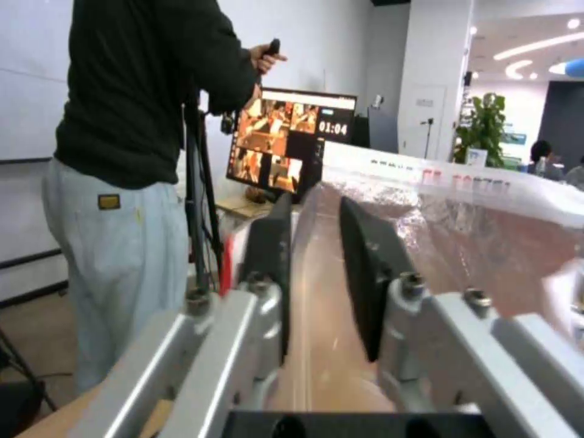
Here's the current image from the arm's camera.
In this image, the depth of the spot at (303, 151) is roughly 1.35 m.
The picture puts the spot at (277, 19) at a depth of 3.72 m.
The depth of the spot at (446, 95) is 4.90 m.
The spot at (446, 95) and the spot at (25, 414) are 5.67 m apart.
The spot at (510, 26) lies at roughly 4.67 m from the camera.
